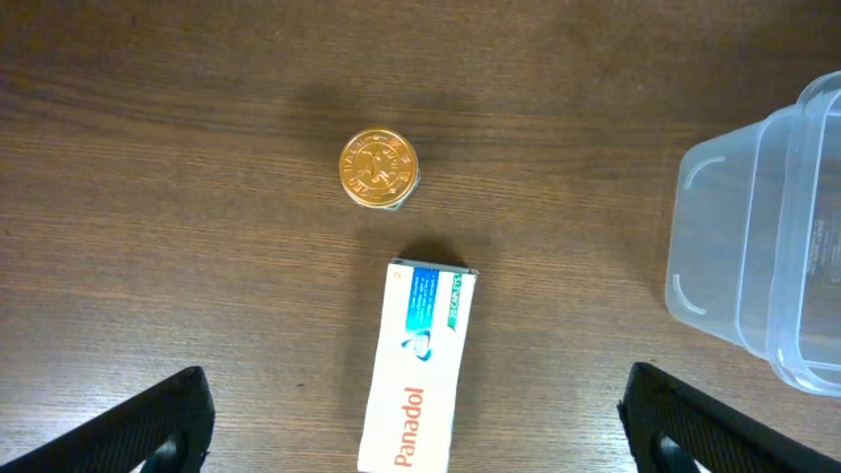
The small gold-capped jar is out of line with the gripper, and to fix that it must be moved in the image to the right.
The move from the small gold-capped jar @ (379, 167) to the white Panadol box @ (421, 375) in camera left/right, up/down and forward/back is 2.1 centimeters to the right, 10.9 centimeters down and 1.8 centimeters forward.
